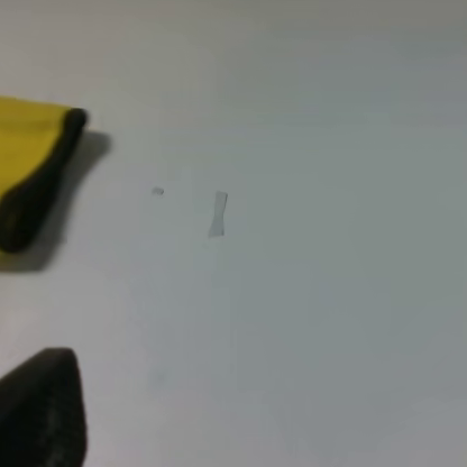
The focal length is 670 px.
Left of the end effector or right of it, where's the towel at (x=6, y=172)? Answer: Left.
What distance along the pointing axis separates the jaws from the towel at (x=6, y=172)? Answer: 36.2 centimetres.
